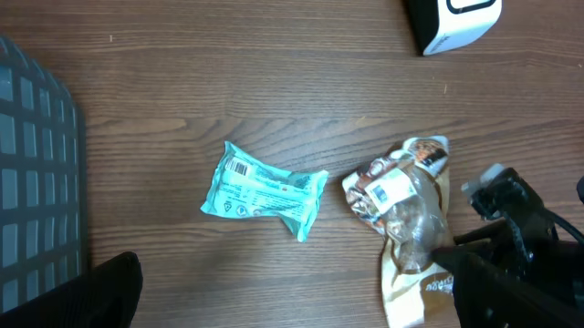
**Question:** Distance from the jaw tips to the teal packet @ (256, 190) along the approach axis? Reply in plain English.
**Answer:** The approach-axis offset between the TCP and the teal packet @ (256, 190) is 21 cm.

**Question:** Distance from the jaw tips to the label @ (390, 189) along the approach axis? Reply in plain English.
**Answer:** The approach-axis offset between the TCP and the label @ (390, 189) is 22 cm.

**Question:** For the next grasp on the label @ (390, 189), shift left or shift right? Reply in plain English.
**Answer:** To reach the label @ (390, 189), the hand has to go right.

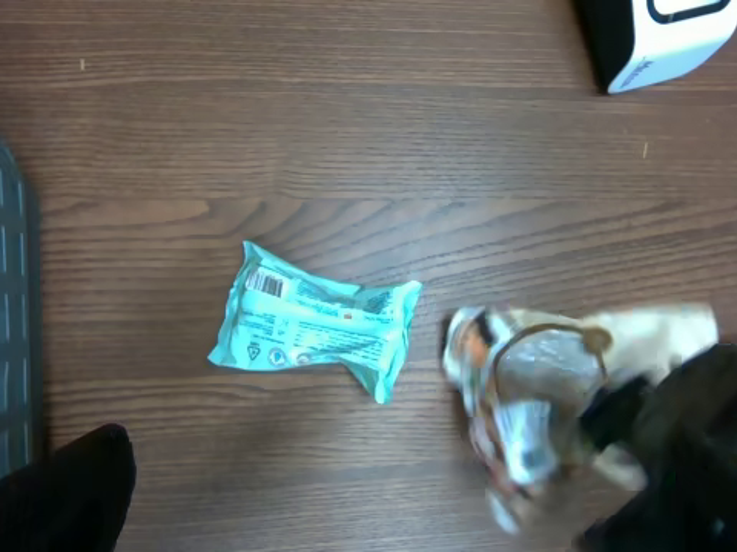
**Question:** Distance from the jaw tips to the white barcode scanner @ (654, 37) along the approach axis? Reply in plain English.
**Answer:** The approach-axis offset between the TCP and the white barcode scanner @ (654, 37) is 32 cm.

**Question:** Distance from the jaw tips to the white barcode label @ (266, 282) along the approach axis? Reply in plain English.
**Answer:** The approach-axis offset between the TCP and the white barcode label @ (266, 282) is 22 cm.

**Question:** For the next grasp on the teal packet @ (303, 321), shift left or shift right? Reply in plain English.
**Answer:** To reach the teal packet @ (303, 321), the hand has to go left.

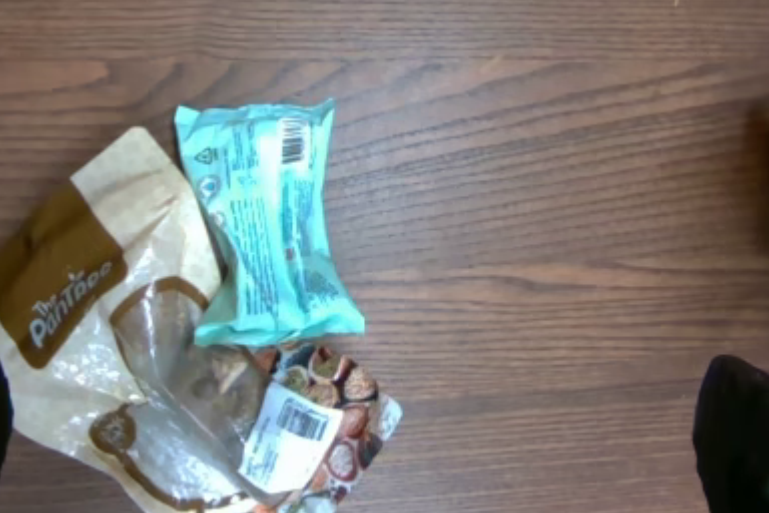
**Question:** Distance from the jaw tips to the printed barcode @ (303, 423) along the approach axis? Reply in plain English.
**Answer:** The approach-axis offset between the TCP and the printed barcode @ (303, 423) is 15 cm.

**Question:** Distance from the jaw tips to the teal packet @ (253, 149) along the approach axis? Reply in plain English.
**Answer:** The approach-axis offset between the TCP and the teal packet @ (253, 149) is 23 cm.

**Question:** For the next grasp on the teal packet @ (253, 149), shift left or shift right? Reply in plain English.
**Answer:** To reach the teal packet @ (253, 149), the hand has to go left.

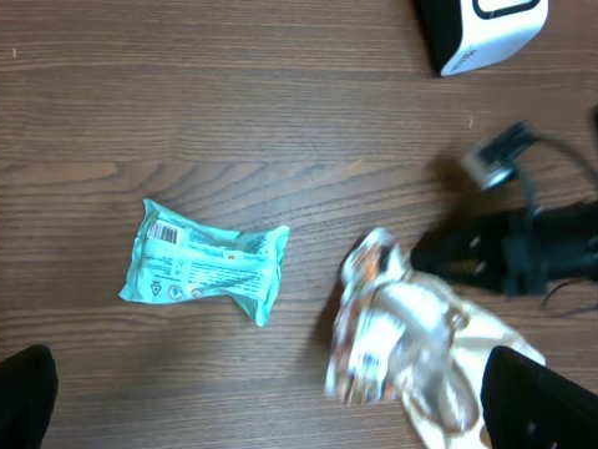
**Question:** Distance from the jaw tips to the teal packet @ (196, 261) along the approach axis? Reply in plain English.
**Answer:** The approach-axis offset between the TCP and the teal packet @ (196, 261) is 21 cm.

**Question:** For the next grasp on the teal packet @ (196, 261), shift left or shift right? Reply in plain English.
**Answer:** To reach the teal packet @ (196, 261), the hand has to go left.

